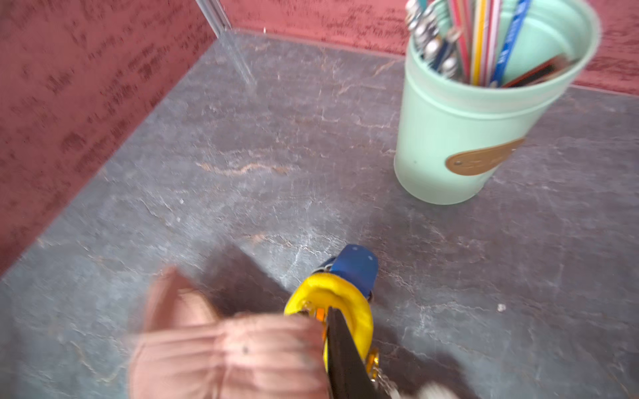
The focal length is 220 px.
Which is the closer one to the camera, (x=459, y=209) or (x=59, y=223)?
(x=459, y=209)

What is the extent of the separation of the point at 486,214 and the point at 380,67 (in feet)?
0.869

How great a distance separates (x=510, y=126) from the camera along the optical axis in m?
0.152

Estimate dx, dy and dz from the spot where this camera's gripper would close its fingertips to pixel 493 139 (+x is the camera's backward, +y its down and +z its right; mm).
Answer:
(-68, -88, 129)

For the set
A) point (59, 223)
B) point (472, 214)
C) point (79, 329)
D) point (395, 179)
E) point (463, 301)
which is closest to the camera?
point (463, 301)

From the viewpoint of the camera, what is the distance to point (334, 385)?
0.060 m

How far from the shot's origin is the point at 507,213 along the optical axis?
24.2cm

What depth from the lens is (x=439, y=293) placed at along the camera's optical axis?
0.228 metres

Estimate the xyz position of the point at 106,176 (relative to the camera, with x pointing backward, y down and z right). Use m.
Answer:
(-0.432, -0.034, -0.403)

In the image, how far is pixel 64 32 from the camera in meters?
0.387

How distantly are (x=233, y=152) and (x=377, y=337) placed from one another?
32.1 cm

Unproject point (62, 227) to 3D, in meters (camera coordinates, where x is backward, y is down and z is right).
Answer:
(-0.402, 0.055, -0.454)

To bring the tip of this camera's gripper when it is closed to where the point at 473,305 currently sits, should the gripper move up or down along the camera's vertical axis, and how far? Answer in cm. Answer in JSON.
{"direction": "down", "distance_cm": 4.9}

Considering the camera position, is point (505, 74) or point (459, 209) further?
point (459, 209)

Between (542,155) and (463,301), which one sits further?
(542,155)

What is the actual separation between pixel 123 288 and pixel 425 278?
15.82 inches

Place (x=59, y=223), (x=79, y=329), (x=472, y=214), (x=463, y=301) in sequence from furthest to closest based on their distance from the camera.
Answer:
1. (x=59, y=223)
2. (x=79, y=329)
3. (x=472, y=214)
4. (x=463, y=301)

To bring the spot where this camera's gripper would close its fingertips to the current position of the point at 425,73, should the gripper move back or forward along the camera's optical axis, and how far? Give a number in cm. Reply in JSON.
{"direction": "forward", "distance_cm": 5.5}

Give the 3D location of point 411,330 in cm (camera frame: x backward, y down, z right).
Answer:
(-22.1, 12.5, 9.5)

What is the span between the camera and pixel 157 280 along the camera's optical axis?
0.311 m

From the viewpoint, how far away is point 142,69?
495 mm

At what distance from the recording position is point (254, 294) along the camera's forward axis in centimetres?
27.2

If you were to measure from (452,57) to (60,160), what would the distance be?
66.3 cm

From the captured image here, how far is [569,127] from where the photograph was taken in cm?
26.3

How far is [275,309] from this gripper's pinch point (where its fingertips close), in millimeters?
186

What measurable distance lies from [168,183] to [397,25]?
17.85 inches

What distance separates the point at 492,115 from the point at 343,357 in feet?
0.531
